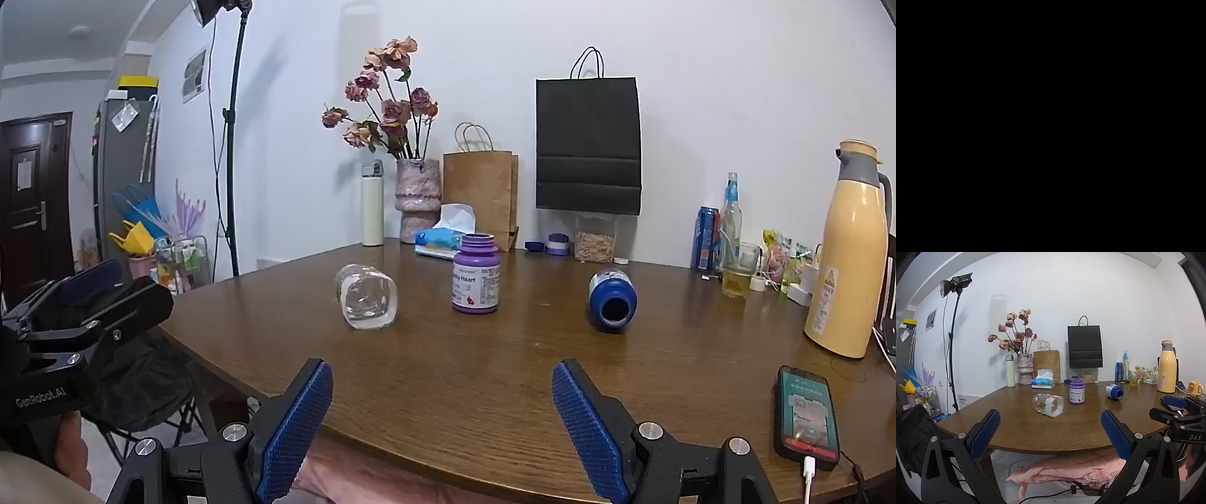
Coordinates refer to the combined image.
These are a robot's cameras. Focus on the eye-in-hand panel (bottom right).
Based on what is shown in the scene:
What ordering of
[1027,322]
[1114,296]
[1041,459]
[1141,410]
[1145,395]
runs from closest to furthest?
[1041,459] → [1141,410] → [1145,395] → [1027,322] → [1114,296]

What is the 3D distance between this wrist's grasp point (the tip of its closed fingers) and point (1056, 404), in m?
0.240

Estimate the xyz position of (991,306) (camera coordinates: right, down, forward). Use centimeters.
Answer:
(-60.3, -70.2, 96.8)

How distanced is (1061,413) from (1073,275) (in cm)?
126.0

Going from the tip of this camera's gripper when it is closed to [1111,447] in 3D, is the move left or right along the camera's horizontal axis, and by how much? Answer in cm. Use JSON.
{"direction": "right", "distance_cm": 13.4}

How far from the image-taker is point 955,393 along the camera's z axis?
43.56 inches

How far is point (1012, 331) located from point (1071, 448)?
3.304ft

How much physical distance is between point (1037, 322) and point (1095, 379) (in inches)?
28.00

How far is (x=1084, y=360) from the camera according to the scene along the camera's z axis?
33.53 inches

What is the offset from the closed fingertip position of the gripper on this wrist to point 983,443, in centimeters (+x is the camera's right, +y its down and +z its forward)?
(-5.0, 1.7, -6.1)

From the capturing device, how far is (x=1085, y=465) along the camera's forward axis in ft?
0.852

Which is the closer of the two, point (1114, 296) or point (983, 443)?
point (983, 443)

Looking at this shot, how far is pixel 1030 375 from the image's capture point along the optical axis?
94.2 centimetres

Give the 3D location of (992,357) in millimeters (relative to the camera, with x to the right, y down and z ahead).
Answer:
(-546, -165, 1029)

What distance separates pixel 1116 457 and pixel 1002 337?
45.11 inches

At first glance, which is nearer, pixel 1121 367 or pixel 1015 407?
pixel 1015 407

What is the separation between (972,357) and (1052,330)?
0.855m

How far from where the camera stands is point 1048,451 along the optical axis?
0.680ft

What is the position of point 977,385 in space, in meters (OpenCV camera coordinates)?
(-0.759, 0.105, 1.073)

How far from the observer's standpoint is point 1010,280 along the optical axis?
0.918 meters

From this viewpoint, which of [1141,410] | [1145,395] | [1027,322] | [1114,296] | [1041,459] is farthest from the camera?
[1114,296]

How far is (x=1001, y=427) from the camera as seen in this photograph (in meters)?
0.292

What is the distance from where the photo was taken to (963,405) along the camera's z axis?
1.114 m

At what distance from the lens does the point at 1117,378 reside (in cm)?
94.0

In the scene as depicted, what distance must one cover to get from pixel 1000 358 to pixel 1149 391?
3.963 ft

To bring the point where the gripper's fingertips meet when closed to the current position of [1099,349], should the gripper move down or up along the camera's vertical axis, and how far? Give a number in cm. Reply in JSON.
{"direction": "up", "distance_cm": 22.7}

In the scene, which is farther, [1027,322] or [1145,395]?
[1027,322]
